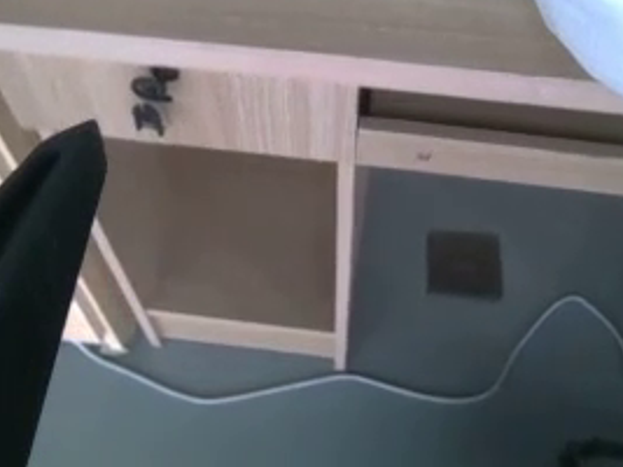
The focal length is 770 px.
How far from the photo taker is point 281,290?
99.6 cm

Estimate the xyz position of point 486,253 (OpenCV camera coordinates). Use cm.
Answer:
(26.1, 3.0, 115.2)

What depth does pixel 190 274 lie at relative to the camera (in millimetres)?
1003

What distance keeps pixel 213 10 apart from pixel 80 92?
0.127 metres

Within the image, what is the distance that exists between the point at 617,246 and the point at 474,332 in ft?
0.872

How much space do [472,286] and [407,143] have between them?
23.30 inches

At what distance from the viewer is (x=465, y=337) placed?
1.091 m

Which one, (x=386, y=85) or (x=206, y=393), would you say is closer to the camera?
(x=386, y=85)

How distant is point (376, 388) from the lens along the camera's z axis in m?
1.058

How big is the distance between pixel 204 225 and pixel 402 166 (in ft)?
1.602

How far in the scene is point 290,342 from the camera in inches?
40.11

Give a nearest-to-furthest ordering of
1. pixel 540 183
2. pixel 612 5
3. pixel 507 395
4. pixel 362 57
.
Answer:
pixel 612 5 < pixel 362 57 < pixel 540 183 < pixel 507 395

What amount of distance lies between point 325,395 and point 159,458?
228 millimetres

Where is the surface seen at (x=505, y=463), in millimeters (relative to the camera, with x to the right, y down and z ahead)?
(248, 293, 1008)

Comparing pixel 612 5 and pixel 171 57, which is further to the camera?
pixel 171 57

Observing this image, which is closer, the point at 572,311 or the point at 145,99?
the point at 145,99

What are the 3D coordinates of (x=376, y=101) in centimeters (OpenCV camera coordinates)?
(5.0, -10.0, 58.2)

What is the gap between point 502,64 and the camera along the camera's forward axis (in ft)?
1.565

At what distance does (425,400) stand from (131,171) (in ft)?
1.626

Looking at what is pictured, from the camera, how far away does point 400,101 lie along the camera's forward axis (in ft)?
1.884

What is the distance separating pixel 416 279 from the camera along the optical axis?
113.4 cm

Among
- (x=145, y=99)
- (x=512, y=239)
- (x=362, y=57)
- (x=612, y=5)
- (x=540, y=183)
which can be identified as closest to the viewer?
(x=612, y=5)

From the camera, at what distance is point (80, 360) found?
1085 millimetres
